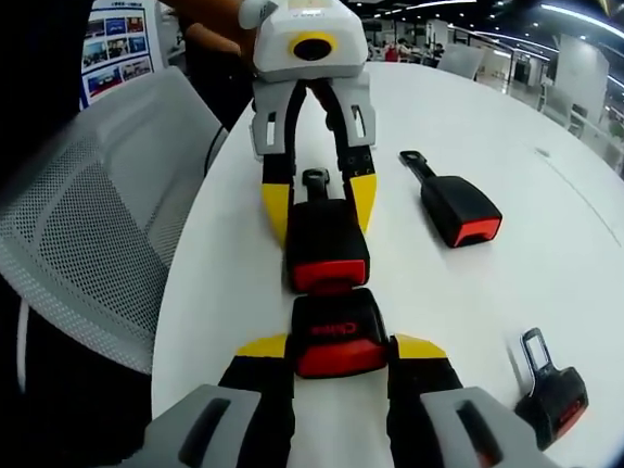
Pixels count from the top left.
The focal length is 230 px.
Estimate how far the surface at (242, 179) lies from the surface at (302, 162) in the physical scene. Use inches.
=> 3.0 in
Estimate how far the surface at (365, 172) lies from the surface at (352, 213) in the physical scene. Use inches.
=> 1.3 in
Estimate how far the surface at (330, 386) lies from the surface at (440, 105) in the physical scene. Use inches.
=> 23.3 in
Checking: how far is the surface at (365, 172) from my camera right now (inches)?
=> 6.7 in
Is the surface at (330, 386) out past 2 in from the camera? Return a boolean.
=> true
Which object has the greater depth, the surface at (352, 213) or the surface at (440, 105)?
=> the surface at (440, 105)
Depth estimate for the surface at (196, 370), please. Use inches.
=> 4.7 in
